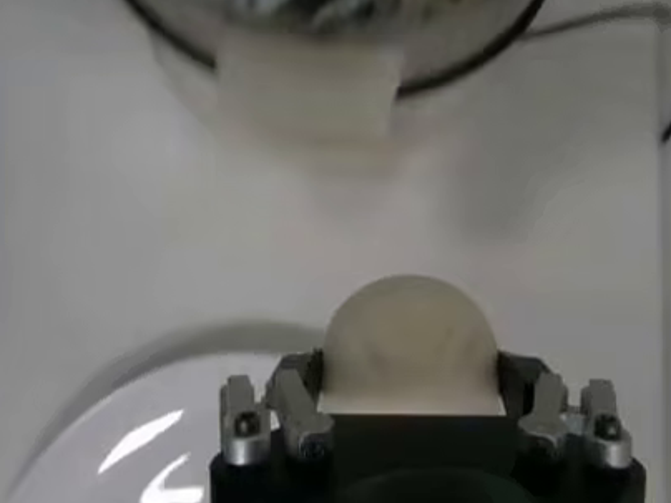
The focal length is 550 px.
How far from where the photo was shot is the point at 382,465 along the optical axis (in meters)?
0.145

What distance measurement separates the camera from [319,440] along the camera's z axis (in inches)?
5.73

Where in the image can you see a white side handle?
(306, 87)

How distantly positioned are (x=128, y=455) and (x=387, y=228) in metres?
0.262

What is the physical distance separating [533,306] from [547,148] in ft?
0.490

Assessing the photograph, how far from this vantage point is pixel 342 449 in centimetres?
15.0

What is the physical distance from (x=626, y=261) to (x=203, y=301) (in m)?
0.371

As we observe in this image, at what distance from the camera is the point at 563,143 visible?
0.493 meters

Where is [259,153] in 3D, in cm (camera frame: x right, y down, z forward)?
(-6.4, -8.5, 47.7)

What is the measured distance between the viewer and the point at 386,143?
48.5 centimetres

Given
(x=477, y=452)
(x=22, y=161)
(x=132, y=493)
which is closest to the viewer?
(x=477, y=452)

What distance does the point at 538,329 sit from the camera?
45.6 cm

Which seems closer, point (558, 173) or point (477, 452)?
point (477, 452)

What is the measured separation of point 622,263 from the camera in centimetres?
47.2

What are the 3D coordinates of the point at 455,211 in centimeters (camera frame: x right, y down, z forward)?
(10.7, -3.5, 47.3)

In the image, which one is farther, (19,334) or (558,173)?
(558,173)

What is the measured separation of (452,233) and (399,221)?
0.048 m

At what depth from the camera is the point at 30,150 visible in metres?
0.466
